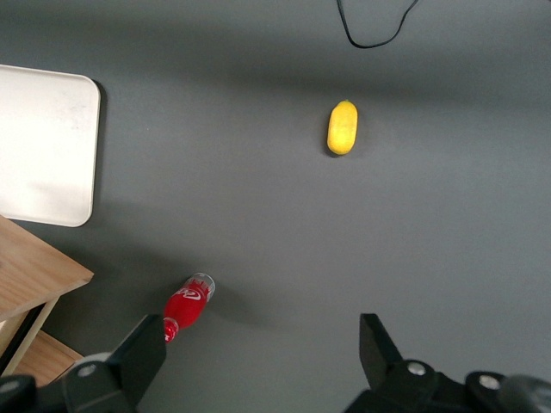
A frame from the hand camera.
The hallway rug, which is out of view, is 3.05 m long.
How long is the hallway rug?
3.05 m
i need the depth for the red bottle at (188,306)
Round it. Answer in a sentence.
The red bottle at (188,306) appears at a camera distance of 19 inches.
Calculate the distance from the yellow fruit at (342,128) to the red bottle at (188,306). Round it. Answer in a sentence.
The real-world distance between the yellow fruit at (342,128) and the red bottle at (188,306) is approximately 14 inches.
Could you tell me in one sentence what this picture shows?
A camera near a gripper looks onto a grey surface with a yellow oblong object, a red bottle, a pale tray and part of a wooden structure.
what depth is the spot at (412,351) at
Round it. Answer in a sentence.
The depth of the spot at (412,351) is 25 inches.
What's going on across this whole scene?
A plain grey surface holds a few scattered things: a pale, rounded-corner tray, a small yellow oblong object and a red bottle lying on its side. A wooden structure juts in from one edge, and a dark cable loops in at the top. Black gripper parts are visible along the bottom.
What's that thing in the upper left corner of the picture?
It's a pale, flat tray with rounded corners.
